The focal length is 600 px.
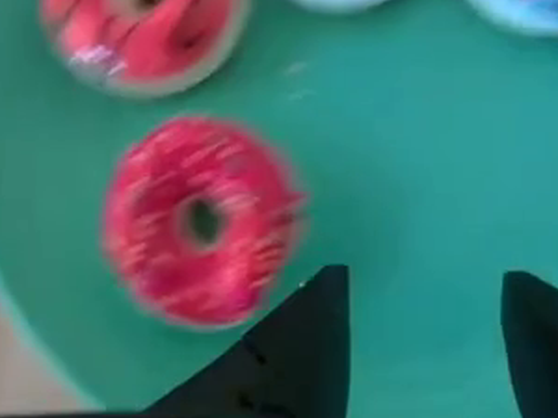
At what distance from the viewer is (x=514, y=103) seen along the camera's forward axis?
0.466 ft

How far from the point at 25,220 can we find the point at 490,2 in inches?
4.79

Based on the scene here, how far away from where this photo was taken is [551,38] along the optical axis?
0.460 ft

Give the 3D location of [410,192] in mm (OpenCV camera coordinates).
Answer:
(33, -4, 147)

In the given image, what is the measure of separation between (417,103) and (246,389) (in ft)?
0.337

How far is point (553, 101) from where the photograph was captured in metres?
0.140

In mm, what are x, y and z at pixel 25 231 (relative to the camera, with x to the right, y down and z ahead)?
(-58, 5, 152)

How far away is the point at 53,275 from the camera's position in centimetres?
15.1

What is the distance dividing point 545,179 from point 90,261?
0.112 m

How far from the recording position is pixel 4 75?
156 millimetres

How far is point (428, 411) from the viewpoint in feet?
0.444

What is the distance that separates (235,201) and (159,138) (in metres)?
0.024

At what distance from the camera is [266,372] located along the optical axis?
0.223ft

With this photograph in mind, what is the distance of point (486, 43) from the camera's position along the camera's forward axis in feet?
0.474

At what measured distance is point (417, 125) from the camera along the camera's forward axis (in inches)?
5.82

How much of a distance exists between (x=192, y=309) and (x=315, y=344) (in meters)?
0.072

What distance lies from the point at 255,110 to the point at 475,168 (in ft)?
0.190

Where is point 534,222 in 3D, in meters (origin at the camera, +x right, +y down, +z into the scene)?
(0.062, 0.003, 0.139)
